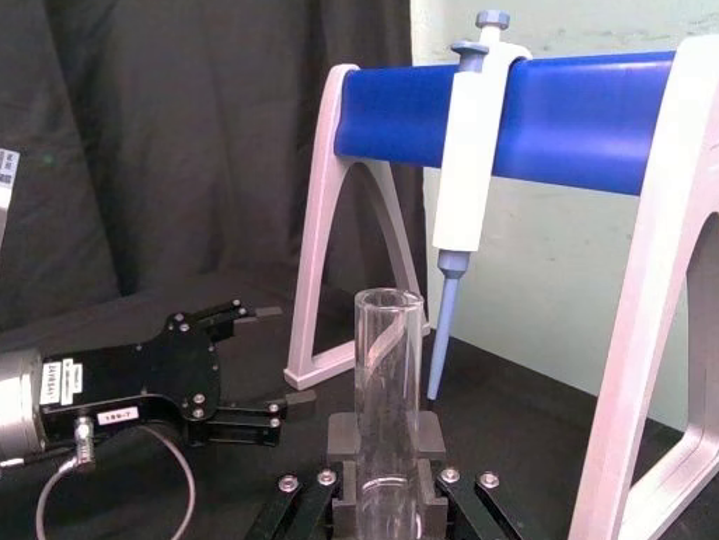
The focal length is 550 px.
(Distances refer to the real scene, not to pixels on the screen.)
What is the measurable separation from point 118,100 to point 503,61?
0.525 m

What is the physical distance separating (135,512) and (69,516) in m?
0.045

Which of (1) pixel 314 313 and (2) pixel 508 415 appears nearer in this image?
(2) pixel 508 415

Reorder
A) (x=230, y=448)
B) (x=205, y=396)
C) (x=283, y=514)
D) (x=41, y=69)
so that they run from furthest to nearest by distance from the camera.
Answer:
(x=41, y=69) → (x=230, y=448) → (x=205, y=396) → (x=283, y=514)

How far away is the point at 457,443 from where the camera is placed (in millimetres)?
423

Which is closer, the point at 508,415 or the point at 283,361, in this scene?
the point at 508,415

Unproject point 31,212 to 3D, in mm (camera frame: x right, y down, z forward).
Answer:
(-384, -67, 628)

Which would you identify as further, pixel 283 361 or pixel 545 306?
pixel 545 306

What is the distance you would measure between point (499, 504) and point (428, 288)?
2.777 feet

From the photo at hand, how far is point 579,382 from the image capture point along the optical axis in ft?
2.798

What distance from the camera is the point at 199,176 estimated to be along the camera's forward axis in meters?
0.747

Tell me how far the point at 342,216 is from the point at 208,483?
22.54 inches

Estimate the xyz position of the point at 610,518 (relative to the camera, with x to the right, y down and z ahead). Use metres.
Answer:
(0.127, 0.126, 0.285)

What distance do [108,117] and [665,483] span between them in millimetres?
669

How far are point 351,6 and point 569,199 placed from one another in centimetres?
41.0

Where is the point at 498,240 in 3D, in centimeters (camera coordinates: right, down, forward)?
(22.1, -4.7, 89.0)

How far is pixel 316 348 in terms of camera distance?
591 mm

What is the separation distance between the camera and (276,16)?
28.84 inches

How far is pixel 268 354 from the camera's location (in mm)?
567

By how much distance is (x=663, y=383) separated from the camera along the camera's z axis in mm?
749

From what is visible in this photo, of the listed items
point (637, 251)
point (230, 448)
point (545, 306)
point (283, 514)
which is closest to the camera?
point (283, 514)

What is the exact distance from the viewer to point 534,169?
12.41 inches

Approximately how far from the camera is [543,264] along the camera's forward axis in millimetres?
840
